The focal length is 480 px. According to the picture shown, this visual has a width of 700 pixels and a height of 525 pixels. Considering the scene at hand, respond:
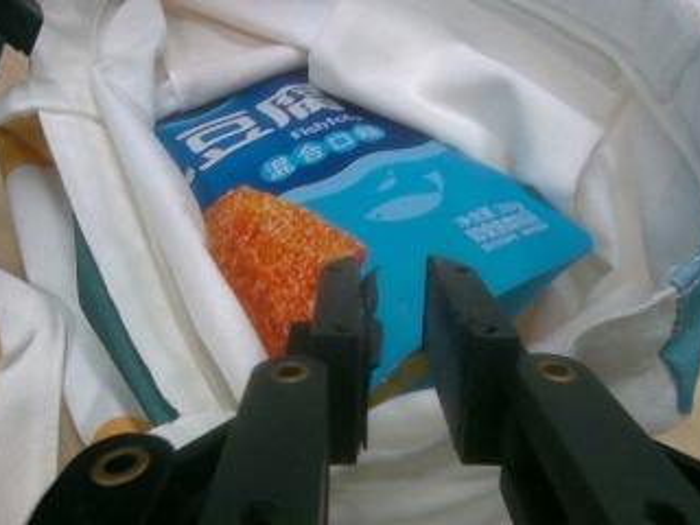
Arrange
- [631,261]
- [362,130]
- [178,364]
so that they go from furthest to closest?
[362,130], [631,261], [178,364]

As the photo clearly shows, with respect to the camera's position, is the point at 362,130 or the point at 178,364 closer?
the point at 178,364

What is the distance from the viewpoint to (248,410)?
0.062 metres

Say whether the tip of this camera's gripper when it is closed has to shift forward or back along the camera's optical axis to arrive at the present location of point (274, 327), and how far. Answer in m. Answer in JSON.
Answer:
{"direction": "forward", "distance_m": 0.045}

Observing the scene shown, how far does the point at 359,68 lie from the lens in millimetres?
232

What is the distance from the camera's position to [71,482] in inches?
2.11

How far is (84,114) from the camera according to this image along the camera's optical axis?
8.18 inches

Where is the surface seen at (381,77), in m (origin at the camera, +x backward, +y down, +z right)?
(-0.234, -0.091, 0.016)

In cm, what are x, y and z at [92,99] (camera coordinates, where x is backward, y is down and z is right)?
(-21.4, -7.4, -11.6)

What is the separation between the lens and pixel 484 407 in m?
0.075

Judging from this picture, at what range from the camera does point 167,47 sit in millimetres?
252

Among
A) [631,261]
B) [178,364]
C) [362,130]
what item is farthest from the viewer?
[362,130]

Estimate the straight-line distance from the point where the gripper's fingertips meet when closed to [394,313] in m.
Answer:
0.034

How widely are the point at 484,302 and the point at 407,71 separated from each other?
0.188 meters

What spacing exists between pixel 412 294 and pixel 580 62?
13.6 centimetres

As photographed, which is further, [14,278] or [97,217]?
[14,278]

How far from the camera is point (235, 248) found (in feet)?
0.593

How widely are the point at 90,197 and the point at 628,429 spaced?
0.179 m

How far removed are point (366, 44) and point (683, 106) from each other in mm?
141

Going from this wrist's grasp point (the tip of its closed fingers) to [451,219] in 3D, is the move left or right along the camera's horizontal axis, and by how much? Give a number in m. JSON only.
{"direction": "right", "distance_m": 0.029}

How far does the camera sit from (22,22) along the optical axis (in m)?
0.206

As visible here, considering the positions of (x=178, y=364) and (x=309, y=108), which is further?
(x=309, y=108)

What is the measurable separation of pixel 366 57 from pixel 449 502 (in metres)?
0.198

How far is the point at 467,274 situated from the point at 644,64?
14.5 centimetres

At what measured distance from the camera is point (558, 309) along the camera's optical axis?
18.2 cm

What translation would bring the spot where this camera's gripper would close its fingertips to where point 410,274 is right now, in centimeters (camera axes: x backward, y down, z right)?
(-4.3, -0.3, 1.1)

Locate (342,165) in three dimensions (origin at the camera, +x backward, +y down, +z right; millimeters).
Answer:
(-198, -40, -3)
